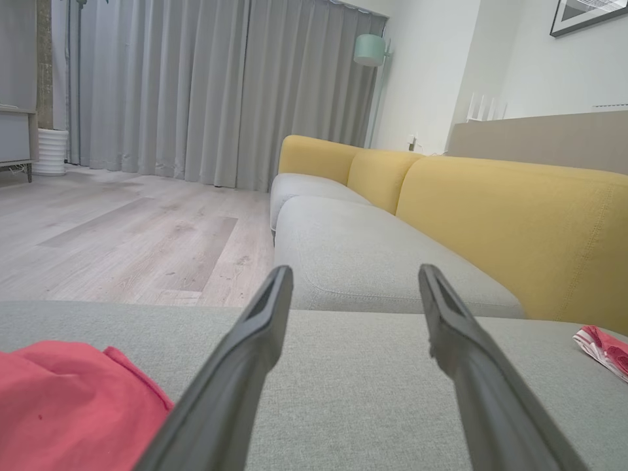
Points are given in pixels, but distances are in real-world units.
Operator: Measure the straight-line distance from the point at (133, 266) to the point at (47, 197). No need to be exact. Don't use digits.
Robot: One hundred twenty-three centimetres.
Operator: For the log: distance between the point at (297, 203) and the point at (357, 94)? No need to be exact. Don't use digits.
Robot: Two hundred fifty-seven centimetres.
Operator: The point at (320, 271) or the point at (297, 203), which one's closer?
Robot: The point at (320, 271).
Operator: The point at (133, 266): more than 80 centimetres from the lens or not? Reply YES or NO.
Robot: YES.
Operator: Which is at a greater distance from the camera, the point at (47, 197) or the point at (350, 131)?
Robot: The point at (350, 131).
Operator: camera to the point at (161, 82) distance pls
No need to be exact. Don't use digits.
Robot: Three hundred thirty-one centimetres.
Operator: Depth reading at the point at (357, 94)? No need to be exact. Don't use digits.
Robot: Three hundred fifty-one centimetres.
